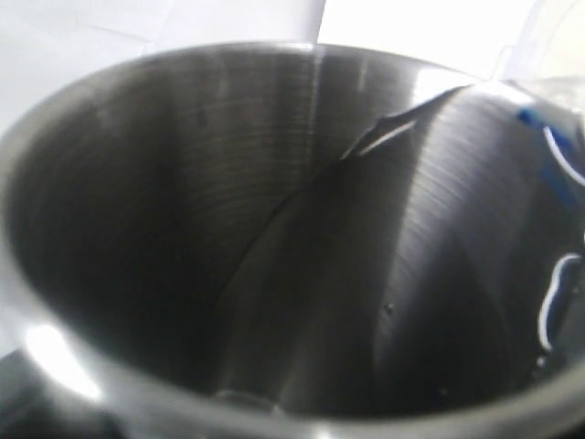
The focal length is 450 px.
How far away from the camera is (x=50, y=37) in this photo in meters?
0.368

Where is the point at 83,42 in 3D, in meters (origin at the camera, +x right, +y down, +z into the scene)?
(-0.174, -0.131, 0.383)

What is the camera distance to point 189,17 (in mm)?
444

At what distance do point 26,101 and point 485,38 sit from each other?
356 millimetres

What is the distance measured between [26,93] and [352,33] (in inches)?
12.38

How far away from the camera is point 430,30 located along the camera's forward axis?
390mm

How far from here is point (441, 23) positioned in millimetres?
384

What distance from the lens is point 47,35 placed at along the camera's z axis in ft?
1.201

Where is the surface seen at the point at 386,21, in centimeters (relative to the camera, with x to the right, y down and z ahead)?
(9.4, -17.3, 44.3)

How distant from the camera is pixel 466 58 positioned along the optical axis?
1.151 ft

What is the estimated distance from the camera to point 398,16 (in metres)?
0.431

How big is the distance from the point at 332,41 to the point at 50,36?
11.05 inches

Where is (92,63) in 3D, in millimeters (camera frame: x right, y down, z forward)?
(-169, -115, 387)

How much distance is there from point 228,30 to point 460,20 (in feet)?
0.748

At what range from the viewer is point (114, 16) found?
1.312 feet

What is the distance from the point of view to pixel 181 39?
0.437m
